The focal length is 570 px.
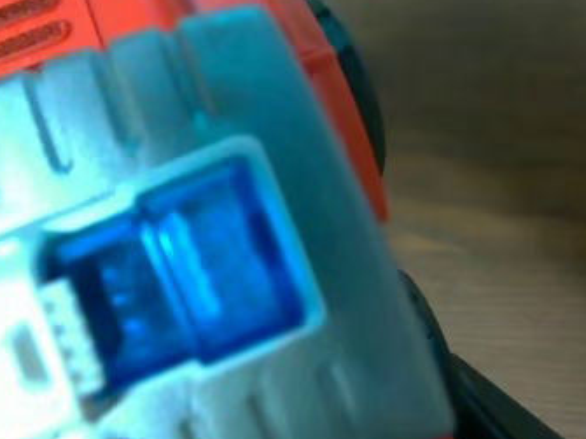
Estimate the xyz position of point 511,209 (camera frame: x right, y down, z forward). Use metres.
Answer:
(0.110, -0.006, 0.305)

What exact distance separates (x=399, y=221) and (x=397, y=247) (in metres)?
0.014

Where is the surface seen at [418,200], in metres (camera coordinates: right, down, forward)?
(0.065, -0.011, 0.310)

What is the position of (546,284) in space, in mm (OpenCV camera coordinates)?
(123, 31, 296)

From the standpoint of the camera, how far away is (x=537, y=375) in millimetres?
288

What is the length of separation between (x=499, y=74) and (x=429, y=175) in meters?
0.069

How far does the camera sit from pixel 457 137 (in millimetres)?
315

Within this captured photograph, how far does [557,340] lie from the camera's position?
0.290 m

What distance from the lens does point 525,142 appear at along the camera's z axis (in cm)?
31.1

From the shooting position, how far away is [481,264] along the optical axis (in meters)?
0.300

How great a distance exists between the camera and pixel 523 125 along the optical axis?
1.028 feet

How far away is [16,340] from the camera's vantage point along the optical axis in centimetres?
5.5

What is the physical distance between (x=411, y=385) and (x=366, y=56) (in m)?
0.290

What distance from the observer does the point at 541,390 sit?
286mm

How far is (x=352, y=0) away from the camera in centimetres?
33.8

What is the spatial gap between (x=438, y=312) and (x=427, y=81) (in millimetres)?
126
